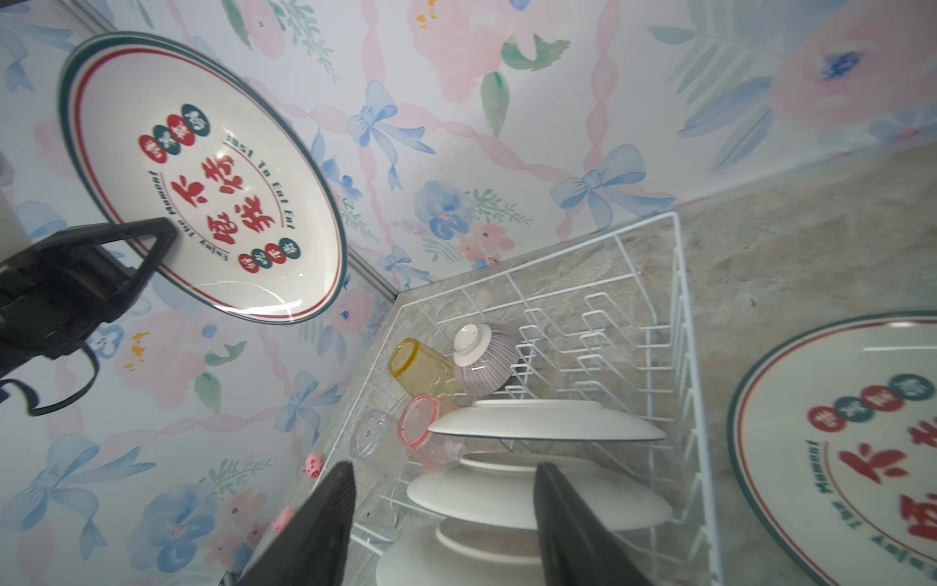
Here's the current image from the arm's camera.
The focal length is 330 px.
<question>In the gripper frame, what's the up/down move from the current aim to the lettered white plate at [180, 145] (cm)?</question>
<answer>Aligning the fingers with the lettered white plate at [180, 145], as seen in the wrist camera, takes a vertical move of 7.1 cm up.</answer>
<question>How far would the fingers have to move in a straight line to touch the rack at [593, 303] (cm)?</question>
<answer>Measured from the fingertips, the rack at [593, 303] is 42.8 cm away.</answer>
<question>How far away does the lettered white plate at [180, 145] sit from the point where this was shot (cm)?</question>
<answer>The camera sees the lettered white plate at [180, 145] at a depth of 22.0 cm.</answer>
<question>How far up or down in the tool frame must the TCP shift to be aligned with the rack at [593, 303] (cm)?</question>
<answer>The gripper's vertical error to the rack at [593, 303], expressed in its own frame, is 13.5 cm down.</answer>
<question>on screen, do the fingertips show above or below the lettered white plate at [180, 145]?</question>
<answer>In the picture, the fingertips are below the lettered white plate at [180, 145].</answer>
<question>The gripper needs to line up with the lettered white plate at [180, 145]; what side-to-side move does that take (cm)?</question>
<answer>The side-to-side move that centers the gripper on the lettered white plate at [180, 145] is 17.3 cm left.</answer>
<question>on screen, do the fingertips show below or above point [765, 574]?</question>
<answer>The fingertips appear above point [765, 574] in the 2D image.</answer>
